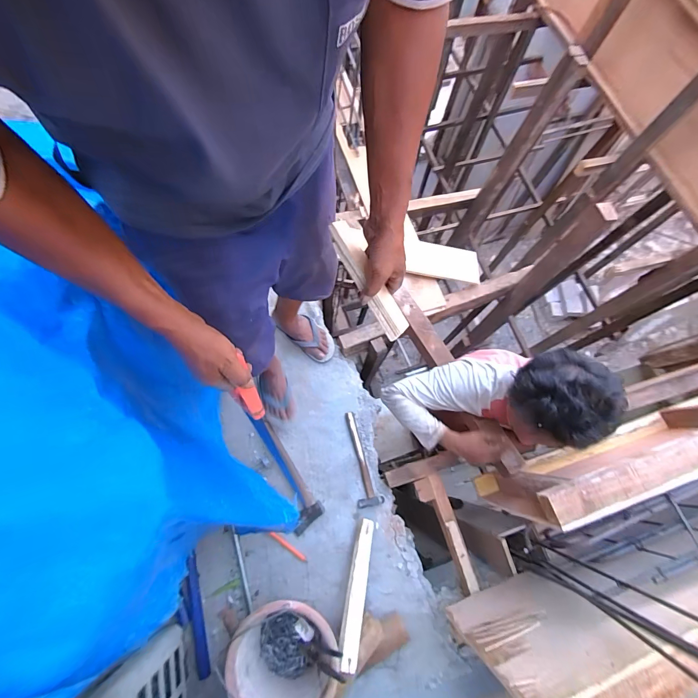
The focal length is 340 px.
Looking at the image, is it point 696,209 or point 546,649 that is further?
point 696,209

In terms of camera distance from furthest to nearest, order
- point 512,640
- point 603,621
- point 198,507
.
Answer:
point 512,640 → point 603,621 → point 198,507

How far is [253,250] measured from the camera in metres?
0.590

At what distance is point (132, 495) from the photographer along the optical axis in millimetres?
473

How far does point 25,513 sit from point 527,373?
826mm

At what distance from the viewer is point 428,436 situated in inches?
36.76

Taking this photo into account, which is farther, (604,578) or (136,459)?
(604,578)

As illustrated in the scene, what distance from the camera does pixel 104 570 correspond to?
1.459 feet

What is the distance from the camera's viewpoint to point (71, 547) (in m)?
0.432

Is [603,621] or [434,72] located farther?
[603,621]

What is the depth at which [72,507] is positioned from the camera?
44.0cm

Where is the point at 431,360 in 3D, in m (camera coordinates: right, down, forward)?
(0.254, 0.034, 1.039)

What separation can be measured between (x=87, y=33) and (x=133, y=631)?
750mm

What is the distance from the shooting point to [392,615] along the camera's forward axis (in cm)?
89.4

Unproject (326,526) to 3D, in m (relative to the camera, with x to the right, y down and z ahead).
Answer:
(-0.065, 0.524, 0.996)

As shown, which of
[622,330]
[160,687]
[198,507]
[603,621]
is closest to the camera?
[198,507]

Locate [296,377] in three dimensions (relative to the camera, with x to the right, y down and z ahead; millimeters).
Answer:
(-178, 97, 1145)

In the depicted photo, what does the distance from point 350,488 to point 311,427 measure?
0.222 m

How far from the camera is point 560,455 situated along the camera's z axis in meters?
1.025

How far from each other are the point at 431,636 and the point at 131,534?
885 millimetres

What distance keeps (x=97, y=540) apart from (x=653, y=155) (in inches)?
90.00

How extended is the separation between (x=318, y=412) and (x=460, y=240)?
3.218 feet

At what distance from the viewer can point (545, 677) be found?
57.0 centimetres
